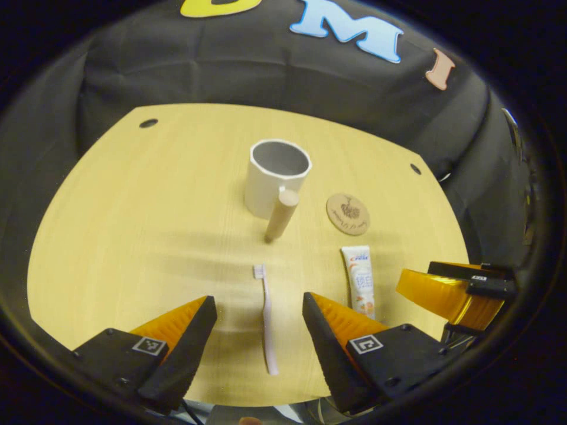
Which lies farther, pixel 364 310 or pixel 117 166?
pixel 117 166

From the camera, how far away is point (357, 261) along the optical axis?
245mm

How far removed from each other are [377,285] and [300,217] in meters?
0.178

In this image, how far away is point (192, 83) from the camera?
0.426 metres

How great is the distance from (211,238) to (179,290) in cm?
8.9

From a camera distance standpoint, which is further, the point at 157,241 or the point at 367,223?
the point at 367,223

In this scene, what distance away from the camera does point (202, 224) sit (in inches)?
9.40

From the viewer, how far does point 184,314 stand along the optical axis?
9.7 cm

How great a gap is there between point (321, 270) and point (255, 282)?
0.305 ft

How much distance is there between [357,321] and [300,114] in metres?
0.627

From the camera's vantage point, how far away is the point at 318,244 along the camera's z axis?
0.270 metres

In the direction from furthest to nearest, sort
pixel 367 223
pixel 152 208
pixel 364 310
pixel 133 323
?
pixel 367 223 → pixel 152 208 → pixel 364 310 → pixel 133 323

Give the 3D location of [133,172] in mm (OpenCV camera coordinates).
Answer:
(-271, -86, 255)

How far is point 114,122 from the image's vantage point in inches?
17.91

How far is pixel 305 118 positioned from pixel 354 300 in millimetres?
561

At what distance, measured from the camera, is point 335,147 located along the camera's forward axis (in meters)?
0.455

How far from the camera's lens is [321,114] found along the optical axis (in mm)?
570

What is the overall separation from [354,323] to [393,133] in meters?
0.816

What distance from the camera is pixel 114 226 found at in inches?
7.56

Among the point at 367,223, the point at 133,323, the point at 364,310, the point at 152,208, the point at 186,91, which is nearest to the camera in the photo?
the point at 133,323

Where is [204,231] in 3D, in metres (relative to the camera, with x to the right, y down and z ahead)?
(-0.105, 0.029, 0.234)

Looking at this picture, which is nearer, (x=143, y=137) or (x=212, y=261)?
(x=212, y=261)

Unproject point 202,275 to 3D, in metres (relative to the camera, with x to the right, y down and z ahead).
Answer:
(-0.096, 0.087, 0.199)
